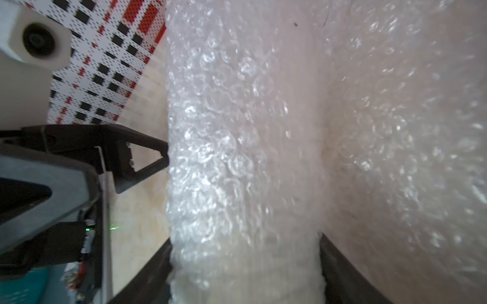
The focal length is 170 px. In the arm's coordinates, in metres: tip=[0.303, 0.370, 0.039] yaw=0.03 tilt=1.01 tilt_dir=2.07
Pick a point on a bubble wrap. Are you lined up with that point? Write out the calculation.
Bubble wrap: pixel (361, 69)
Where the gripper would land if lowered straight down: (271, 243)
Error right in the picture ~ 0.075 m
Error up in the picture ~ 0.101 m
Picture right, in the arm's axes = (cos(yaw), sin(yaw)) = (cos(0.03), sin(0.03)) = (1.000, 0.030)
Picture up, in the arm's axes = (-sin(yaw), cos(yaw)) = (-0.030, 1.000)
Move = error right * picture right + error up * picture up = 0.075 * (1.000, 0.030) + 0.101 * (-0.030, 1.000) = (0.072, 0.103) m
Goal = tip + move = (0.303, 0.370) + (0.072, 0.103) = (0.375, 0.473) m
Distance to move = sqrt(0.072**2 + 0.103**2) = 0.126 m
Lined up (within 0.02 m)? 0.126 >= 0.02, so no
